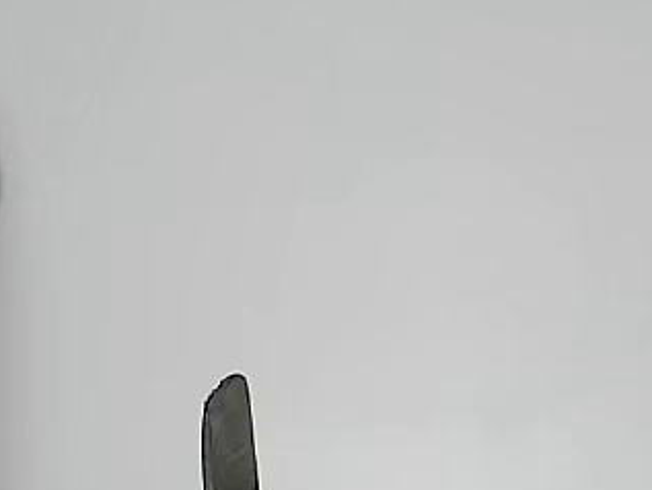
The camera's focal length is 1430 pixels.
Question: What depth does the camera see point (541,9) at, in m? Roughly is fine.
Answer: 0.34 m.

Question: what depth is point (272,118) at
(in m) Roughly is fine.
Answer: 0.33 m.

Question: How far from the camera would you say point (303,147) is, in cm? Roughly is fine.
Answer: 33 cm.

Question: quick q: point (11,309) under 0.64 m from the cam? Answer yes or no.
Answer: Yes.

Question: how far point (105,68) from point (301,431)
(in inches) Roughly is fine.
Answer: 4 in.

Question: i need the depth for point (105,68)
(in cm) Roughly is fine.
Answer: 34 cm.

